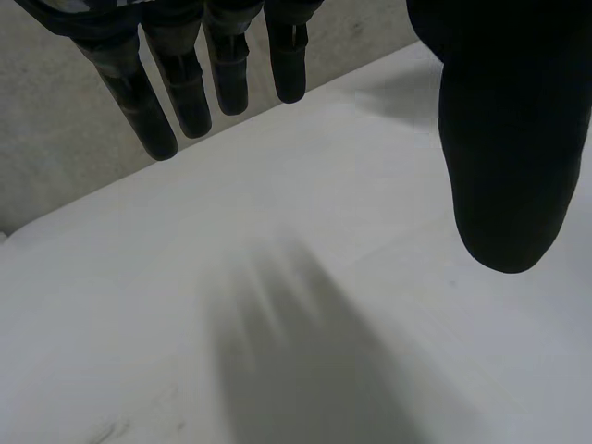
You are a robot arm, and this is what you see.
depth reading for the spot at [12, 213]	66.0 cm.
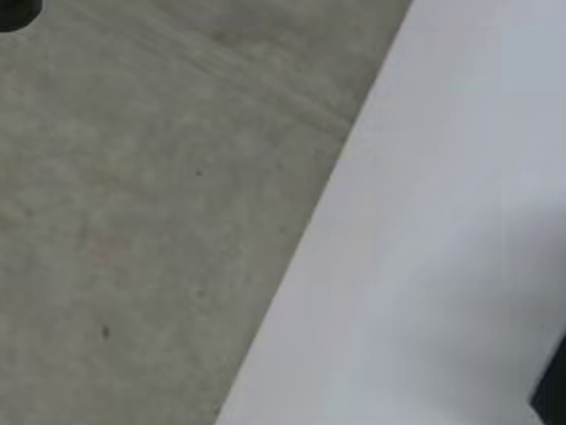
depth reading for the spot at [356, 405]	35.6 cm.
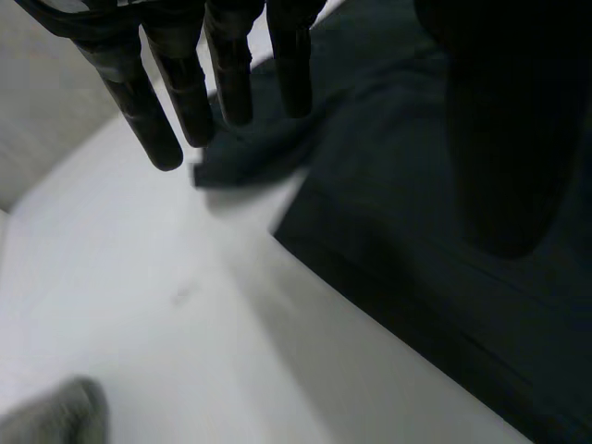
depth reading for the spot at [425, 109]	28.8 cm.
